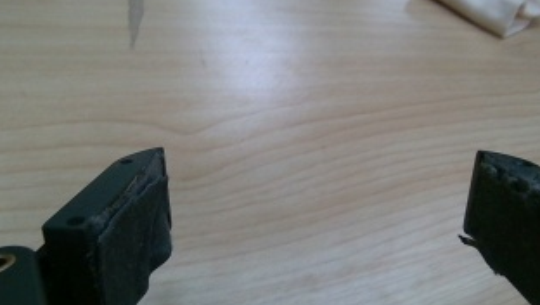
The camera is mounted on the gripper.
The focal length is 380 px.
Q: Checking: how far is the spot at (282,82) from my camera right now?
A: Relative to the camera, the spot at (282,82) sits at a depth of 0.196 m.
Q: Checking: how far is the spot at (482,295) from my camera right now?
A: Relative to the camera, the spot at (482,295) sits at a depth of 0.130 m.
Q: Checking: how far is the spot at (523,248) from my camera right now?
A: Relative to the camera, the spot at (523,248) sits at a depth of 0.076 m.
